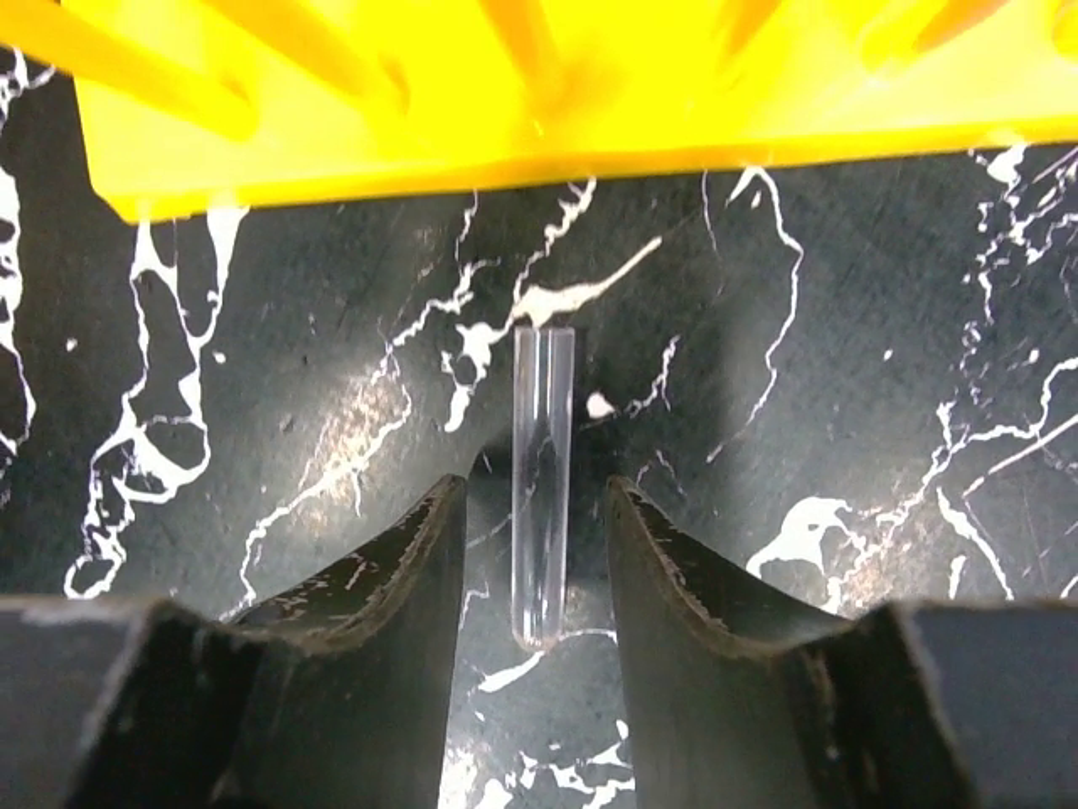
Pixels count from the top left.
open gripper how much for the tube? 1.3 centimetres.
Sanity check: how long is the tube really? 7.9 centimetres.
